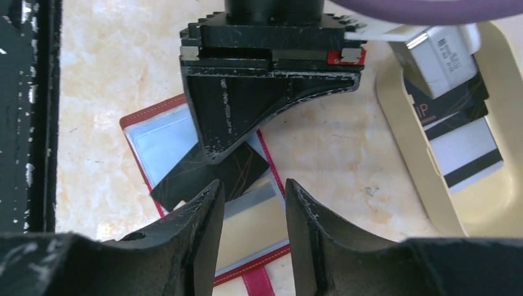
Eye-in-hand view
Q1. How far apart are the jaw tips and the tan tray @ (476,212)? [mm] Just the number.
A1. 234

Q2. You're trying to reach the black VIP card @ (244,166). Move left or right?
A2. left

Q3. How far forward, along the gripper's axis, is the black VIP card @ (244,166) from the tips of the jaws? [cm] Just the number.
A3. 5.1

